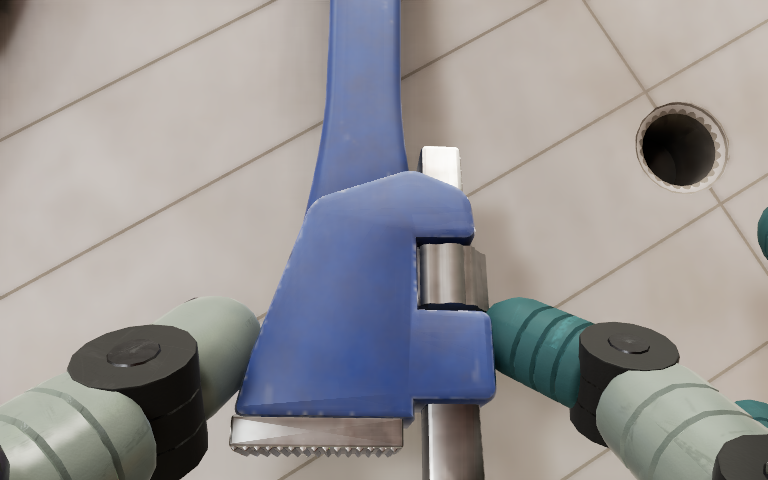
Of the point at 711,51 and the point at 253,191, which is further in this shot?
the point at 711,51

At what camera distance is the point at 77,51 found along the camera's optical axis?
11.06 inches

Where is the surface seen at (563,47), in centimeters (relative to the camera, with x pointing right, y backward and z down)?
(8.4, -29.5, -9.1)

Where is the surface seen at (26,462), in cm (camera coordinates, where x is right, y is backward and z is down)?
(-7.2, -12.5, 4.5)

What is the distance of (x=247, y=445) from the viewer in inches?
6.91

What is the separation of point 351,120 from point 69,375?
12.2 cm

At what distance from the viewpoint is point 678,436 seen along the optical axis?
0.139 metres

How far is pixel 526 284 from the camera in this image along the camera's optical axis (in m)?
0.276

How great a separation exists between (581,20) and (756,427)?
0.710 ft

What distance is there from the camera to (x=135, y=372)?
152 mm

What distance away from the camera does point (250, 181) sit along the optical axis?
276 mm

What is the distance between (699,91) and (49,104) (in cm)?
29.7

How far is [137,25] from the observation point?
0.284m

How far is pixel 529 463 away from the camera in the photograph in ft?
0.867

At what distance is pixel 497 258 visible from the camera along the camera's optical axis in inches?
10.92

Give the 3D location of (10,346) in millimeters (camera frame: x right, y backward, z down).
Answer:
(-154, -259, 44)

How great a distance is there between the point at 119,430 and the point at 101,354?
2.6 cm

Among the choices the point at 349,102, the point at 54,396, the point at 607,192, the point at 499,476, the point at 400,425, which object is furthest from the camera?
the point at 607,192

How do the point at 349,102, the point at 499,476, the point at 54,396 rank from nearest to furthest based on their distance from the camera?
the point at 54,396
the point at 349,102
the point at 499,476

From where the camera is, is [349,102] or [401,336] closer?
[401,336]

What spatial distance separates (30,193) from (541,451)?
0.245 meters

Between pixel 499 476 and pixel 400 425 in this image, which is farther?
pixel 499 476

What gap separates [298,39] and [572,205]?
146mm
